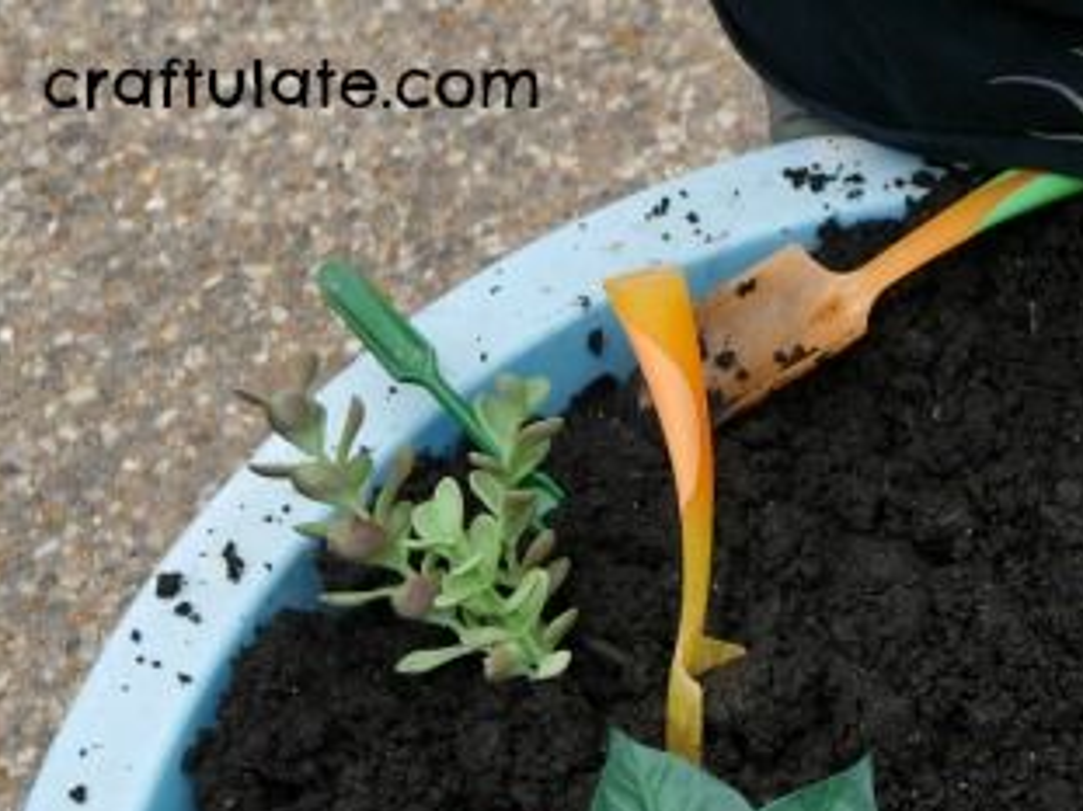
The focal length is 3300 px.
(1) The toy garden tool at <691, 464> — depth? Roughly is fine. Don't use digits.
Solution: one thousand one hundred twenty-one millimetres
